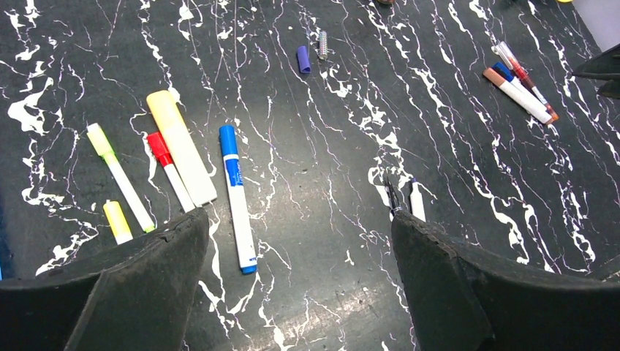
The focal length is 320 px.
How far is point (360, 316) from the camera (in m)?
0.312
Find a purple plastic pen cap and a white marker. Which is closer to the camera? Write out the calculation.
Purple plastic pen cap: pixel (302, 51), depth ≈ 37.2 cm
White marker: pixel (246, 251), depth ≈ 28.7 cm
Compare the depths: 28.7 < 37.2
Answer: white marker
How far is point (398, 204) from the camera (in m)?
0.357
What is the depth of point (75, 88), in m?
0.300
